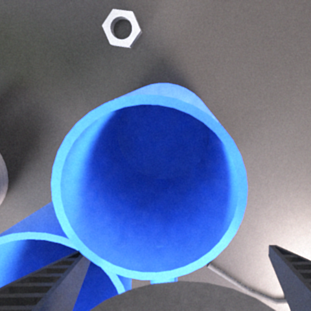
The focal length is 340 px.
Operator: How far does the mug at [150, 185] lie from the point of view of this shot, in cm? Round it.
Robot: 21
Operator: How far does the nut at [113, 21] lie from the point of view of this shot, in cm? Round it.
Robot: 20
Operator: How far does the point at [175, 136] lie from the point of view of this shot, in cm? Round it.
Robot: 22
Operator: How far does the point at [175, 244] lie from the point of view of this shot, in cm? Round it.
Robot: 14
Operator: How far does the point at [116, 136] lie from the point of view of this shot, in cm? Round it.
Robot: 22
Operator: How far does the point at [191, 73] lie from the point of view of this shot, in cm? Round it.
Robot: 21
